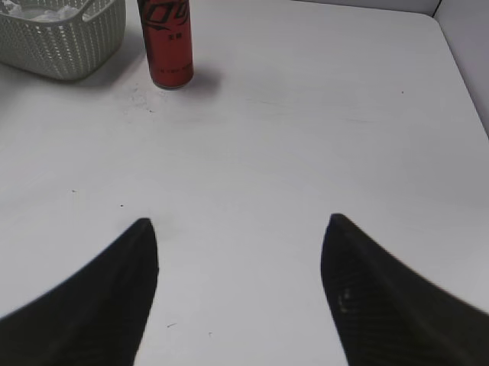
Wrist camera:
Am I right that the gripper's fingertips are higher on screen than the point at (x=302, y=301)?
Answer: Yes
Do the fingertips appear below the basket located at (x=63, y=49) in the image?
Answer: Yes
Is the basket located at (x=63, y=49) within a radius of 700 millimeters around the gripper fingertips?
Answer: Yes
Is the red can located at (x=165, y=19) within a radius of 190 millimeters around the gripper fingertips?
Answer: No
